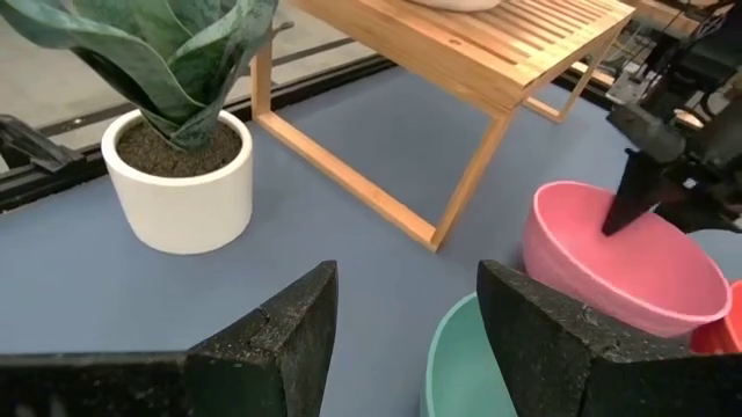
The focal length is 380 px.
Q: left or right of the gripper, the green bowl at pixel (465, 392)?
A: right
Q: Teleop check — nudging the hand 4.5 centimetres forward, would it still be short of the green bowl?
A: Yes
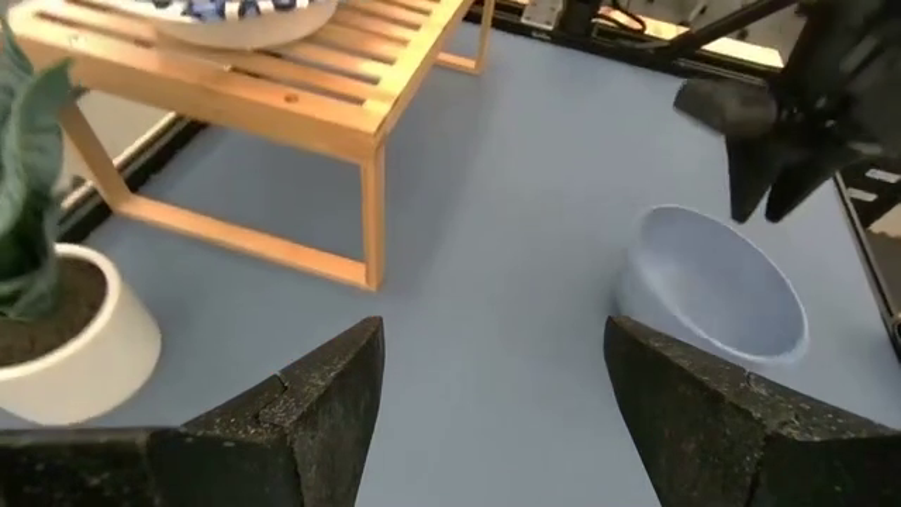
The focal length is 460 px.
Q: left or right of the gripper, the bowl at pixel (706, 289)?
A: right
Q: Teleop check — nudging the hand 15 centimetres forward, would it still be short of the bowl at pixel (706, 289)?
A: Yes
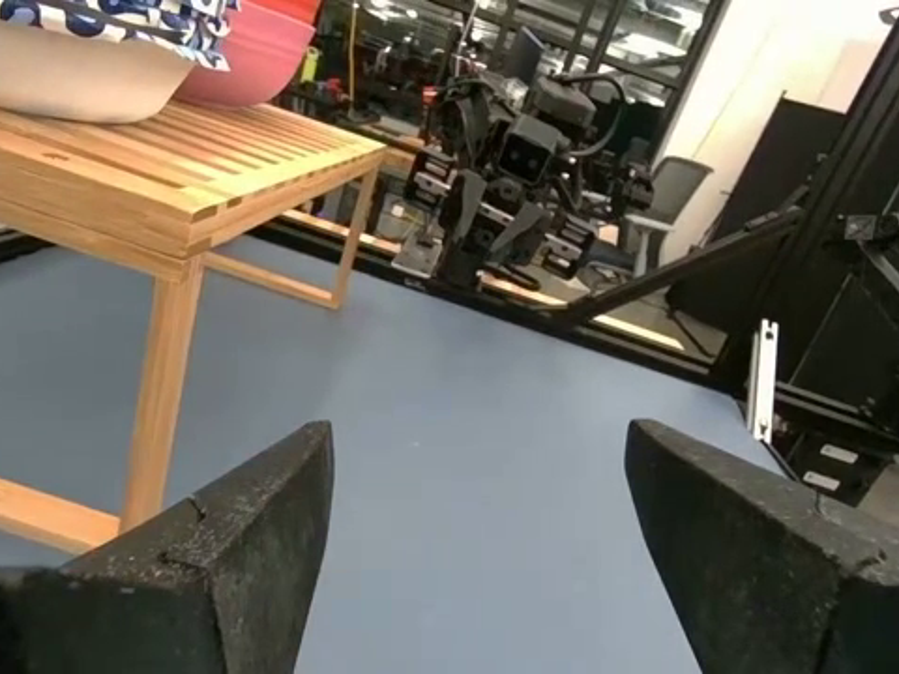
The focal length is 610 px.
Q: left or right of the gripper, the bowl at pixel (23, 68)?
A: left
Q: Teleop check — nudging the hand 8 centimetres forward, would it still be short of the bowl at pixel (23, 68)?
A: Yes
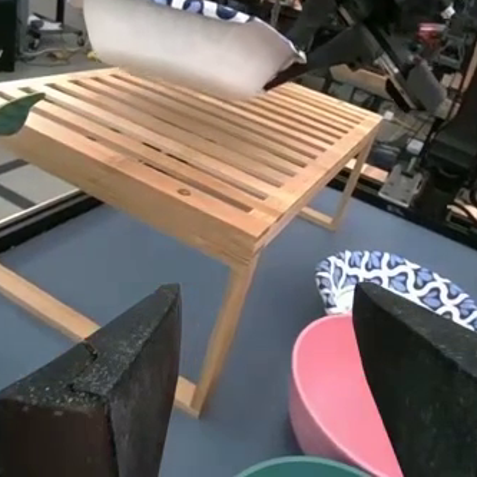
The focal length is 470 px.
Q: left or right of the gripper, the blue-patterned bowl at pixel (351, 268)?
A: right
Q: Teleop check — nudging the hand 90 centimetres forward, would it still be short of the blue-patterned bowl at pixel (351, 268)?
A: No
